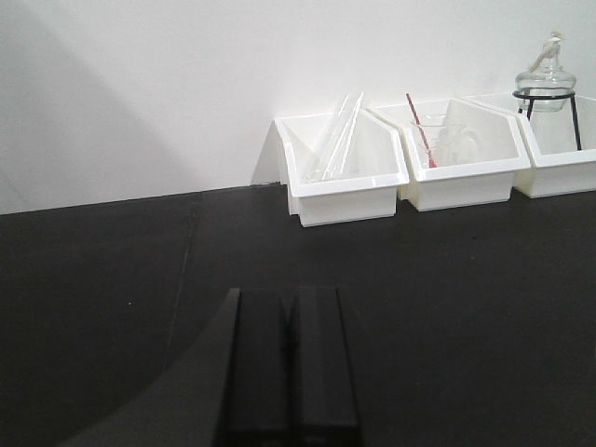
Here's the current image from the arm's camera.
In this photo, does the spot at (64, 250) lie less than 100 cm from the point the shot was taken from? Write 1 for yes and 0 for no.
Answer: 1
Which one is closer up, the spot at (135, 409) or the spot at (426, 368)?
Answer: The spot at (135, 409)
distance camera the spot at (169, 225)
Use centimetres. A rough figure will do.
Answer: Approx. 69 cm
Given the spot at (31, 331) and the spot at (474, 94), return the one closer to the camera.
Answer: The spot at (31, 331)
How far apart, point to point, are the spot at (31, 331) and the spot at (426, 368)? Use centimetres. A rough figure will do.
Answer: Approx. 38 cm
Tell me if the spot at (133, 196) is nearer to the camera than 100 cm. Write 1 for yes and 0 for no.
Answer: 1
What distance is there between the spot at (133, 196) and the spot at (169, 225)? Use centimetres. A rough figure will do.
Answer: Approx. 16 cm
How far does the spot at (474, 94) sit from the spot at (135, 409)? Use centimetres. A rough figure will do.
Answer: Approx. 85 cm
